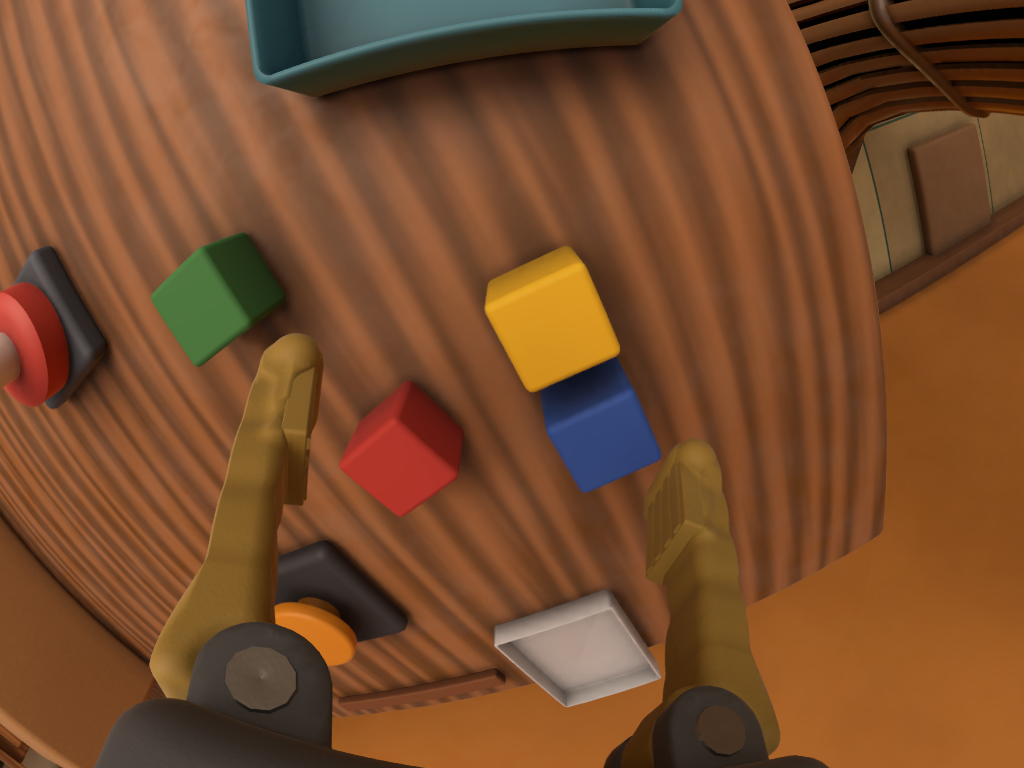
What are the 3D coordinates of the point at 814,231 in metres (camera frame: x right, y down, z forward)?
(0.184, -0.093, 0.240)

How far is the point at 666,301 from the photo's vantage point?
0.261 m

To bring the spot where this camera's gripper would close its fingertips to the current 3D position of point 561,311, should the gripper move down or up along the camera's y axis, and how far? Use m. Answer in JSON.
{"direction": "up", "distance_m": 0.046}

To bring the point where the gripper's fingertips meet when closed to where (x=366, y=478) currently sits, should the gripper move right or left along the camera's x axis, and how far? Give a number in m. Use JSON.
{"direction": "left", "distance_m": 0.076}

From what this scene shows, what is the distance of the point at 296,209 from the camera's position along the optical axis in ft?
0.764

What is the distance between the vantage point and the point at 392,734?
68.8 centimetres

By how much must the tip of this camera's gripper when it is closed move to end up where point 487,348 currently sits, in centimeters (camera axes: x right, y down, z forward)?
(-1.0, -3.3, 13.7)

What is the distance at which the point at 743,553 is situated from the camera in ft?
1.175

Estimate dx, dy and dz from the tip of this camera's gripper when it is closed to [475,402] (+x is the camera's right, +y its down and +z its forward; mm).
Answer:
(-18, -2, 153)

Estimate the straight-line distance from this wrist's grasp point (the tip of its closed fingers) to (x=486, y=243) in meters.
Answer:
0.141

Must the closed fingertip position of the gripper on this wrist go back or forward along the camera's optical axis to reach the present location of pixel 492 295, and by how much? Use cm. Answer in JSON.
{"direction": "forward", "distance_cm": 8.5}

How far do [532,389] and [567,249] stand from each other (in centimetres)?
7.3

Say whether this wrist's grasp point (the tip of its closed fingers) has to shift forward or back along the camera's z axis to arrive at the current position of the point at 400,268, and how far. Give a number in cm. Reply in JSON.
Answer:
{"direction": "forward", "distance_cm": 11.5}

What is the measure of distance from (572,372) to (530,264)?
0.061 metres

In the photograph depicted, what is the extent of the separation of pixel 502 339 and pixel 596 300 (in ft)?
0.152

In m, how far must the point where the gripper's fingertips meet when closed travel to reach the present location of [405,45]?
0.153

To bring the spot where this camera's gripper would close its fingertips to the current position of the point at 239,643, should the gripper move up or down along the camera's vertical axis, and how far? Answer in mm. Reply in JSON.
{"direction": "down", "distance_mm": 19}

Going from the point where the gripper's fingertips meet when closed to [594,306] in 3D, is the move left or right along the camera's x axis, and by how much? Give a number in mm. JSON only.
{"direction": "right", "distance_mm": 41}

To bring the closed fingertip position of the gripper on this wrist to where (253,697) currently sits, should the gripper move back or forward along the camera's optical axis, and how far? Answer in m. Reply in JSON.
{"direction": "back", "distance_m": 0.094}

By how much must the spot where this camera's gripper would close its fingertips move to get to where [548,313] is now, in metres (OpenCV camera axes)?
(0.021, -0.045, 0.076)
